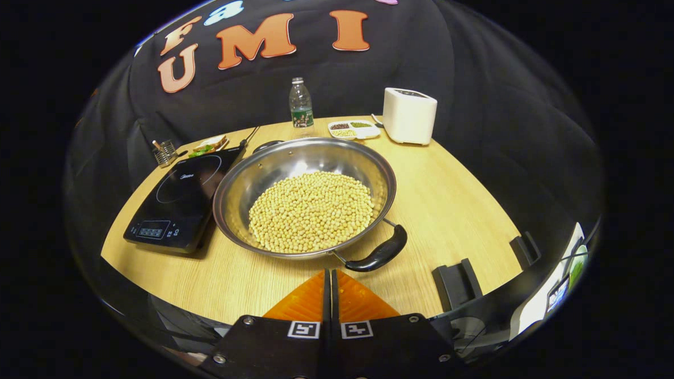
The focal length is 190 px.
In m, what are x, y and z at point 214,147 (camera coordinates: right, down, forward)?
(-0.400, -0.162, 0.481)

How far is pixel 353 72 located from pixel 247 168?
2.176 feet

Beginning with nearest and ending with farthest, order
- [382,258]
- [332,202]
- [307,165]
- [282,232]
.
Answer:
1. [382,258]
2. [282,232]
3. [332,202]
4. [307,165]

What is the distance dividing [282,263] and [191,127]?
0.855 m

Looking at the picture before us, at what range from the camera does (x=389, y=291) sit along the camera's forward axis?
0.176 m

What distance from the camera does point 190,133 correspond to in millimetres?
618

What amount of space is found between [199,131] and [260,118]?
31.8 cm

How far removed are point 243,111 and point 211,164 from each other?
46.9 centimetres

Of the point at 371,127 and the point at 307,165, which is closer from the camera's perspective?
the point at 307,165

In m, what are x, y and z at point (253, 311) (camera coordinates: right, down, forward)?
(-0.095, 0.161, 0.149)

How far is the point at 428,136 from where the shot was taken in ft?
1.453

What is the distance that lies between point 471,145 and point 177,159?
1.331m

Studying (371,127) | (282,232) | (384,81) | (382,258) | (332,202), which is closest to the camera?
(382,258)

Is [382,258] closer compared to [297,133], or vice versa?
[382,258]

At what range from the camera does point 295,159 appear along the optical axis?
1.127 feet

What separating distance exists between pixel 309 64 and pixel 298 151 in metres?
0.560

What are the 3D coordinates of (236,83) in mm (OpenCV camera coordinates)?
(-417, -519, 558)

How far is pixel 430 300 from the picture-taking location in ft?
0.516

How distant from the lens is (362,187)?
0.303m

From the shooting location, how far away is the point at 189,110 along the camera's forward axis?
54.1 centimetres

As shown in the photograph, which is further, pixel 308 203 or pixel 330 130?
pixel 330 130

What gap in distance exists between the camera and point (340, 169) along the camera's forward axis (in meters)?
0.339

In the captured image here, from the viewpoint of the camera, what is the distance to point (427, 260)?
0.206 metres
